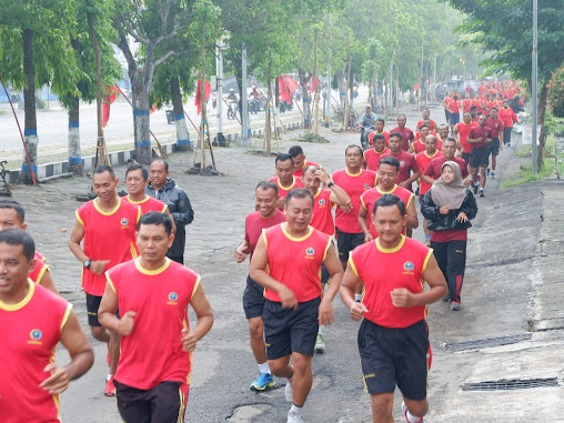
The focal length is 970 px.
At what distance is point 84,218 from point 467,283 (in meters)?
6.61

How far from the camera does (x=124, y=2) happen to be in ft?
78.4

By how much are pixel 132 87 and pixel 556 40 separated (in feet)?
36.1

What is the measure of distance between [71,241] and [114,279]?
2.47m

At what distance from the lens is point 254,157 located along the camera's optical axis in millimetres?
31494

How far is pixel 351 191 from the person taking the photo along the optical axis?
1083cm

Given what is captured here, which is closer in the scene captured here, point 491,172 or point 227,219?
point 227,219

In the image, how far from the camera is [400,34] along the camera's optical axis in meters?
62.2

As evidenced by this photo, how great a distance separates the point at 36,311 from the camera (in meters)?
4.50

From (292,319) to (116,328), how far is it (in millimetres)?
2081

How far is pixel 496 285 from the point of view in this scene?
1260 cm

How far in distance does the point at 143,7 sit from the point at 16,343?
942 inches

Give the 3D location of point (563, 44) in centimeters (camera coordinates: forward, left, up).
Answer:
(2471, -711, 421)

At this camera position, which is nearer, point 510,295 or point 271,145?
point 510,295

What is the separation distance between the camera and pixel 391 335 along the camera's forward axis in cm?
614

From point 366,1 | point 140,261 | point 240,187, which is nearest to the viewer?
point 140,261

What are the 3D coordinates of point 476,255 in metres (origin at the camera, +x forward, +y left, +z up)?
(15.03, -3.00, -0.68)

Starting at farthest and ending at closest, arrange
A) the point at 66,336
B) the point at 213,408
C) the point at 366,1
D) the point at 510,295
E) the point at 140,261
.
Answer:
the point at 366,1 > the point at 510,295 > the point at 213,408 > the point at 140,261 > the point at 66,336

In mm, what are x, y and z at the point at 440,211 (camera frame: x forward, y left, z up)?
(10908, -1768, 0)

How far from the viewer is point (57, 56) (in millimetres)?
20315

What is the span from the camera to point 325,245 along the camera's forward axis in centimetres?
704

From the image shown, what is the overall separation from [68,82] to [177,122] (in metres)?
9.87

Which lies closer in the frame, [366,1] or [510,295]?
[510,295]
